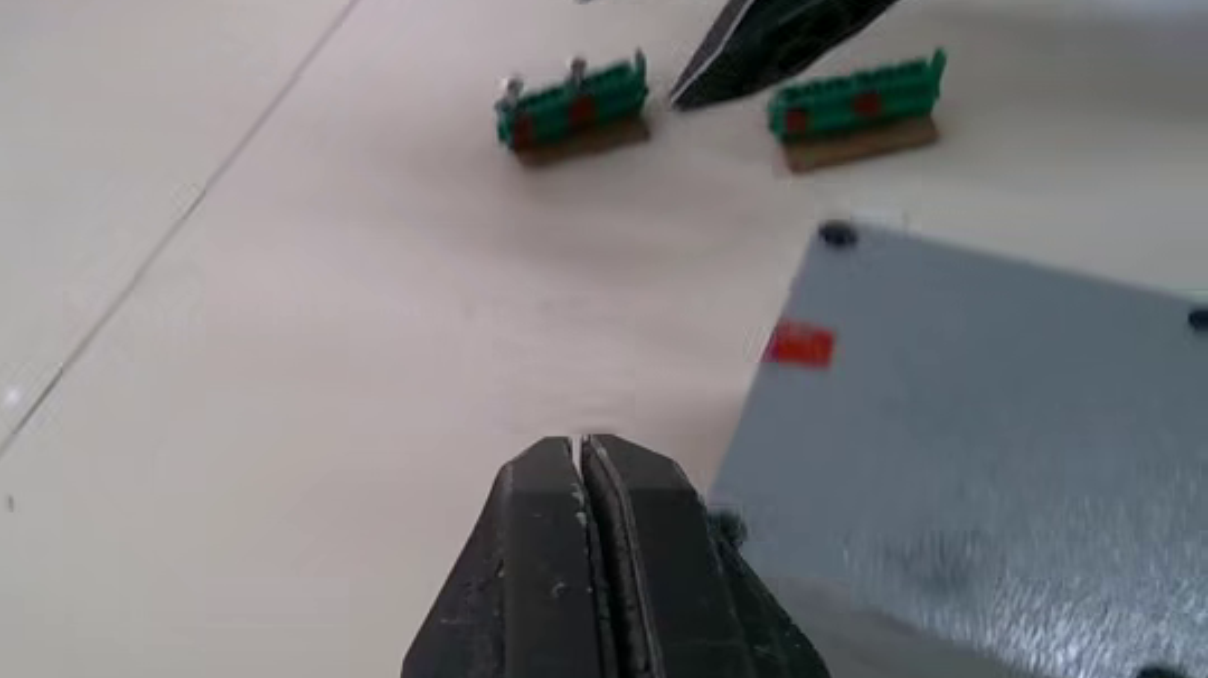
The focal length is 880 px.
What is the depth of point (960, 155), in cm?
25.1
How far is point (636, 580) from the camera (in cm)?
6.8
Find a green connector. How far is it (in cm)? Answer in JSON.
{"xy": [886, 95], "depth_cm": 24.2}
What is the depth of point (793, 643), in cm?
6.7
